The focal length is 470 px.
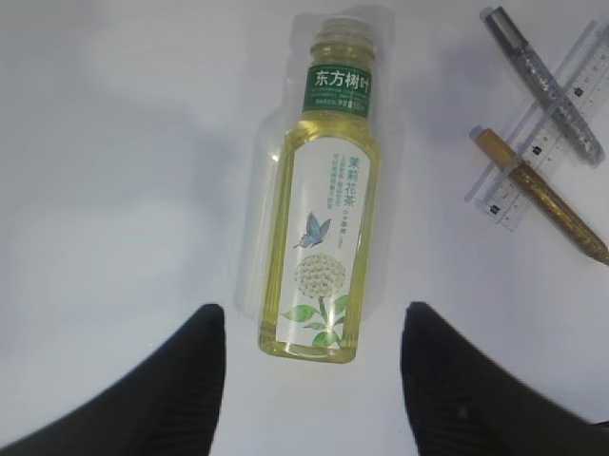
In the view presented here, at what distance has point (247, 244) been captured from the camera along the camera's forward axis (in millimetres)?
321

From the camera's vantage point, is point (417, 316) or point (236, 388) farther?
point (236, 388)

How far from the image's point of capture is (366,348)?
32.8 centimetres

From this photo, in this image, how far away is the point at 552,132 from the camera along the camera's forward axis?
32.8 cm

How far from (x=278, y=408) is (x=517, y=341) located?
175mm

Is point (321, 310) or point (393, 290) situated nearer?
point (321, 310)

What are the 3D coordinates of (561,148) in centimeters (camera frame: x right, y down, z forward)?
(18.0, -4.5, 33.1)

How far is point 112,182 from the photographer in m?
0.314

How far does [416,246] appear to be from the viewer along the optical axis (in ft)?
1.083

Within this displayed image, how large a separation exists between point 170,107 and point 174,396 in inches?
10.52

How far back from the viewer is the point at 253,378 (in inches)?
12.68

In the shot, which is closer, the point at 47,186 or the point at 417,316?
the point at 417,316

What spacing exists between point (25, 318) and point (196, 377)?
0.902ft

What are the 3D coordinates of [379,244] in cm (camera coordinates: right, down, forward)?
(5.2, 2.3, 32.8)

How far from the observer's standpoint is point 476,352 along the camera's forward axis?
9.4 cm

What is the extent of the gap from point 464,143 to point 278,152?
132 mm

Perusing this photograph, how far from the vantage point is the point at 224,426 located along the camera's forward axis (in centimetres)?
32.1

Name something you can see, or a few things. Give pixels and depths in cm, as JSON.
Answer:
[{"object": "bottle", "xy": [324, 209], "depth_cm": 26.2}]
